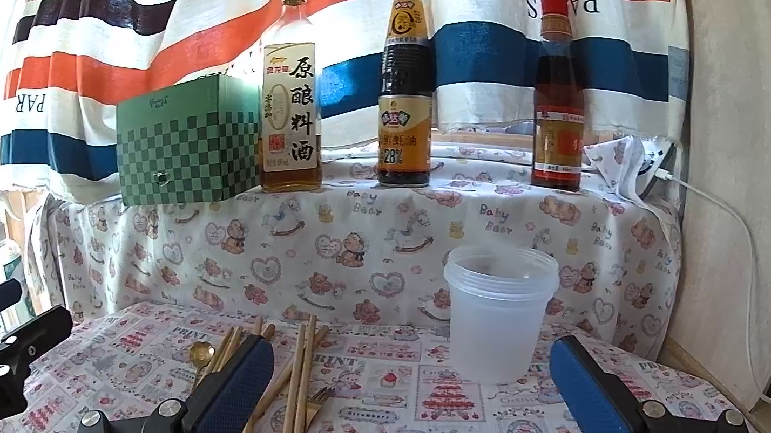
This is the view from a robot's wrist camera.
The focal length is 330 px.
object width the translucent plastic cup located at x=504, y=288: 8 cm
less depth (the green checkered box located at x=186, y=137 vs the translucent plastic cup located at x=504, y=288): The translucent plastic cup
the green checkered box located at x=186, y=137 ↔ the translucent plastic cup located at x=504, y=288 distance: 34 cm
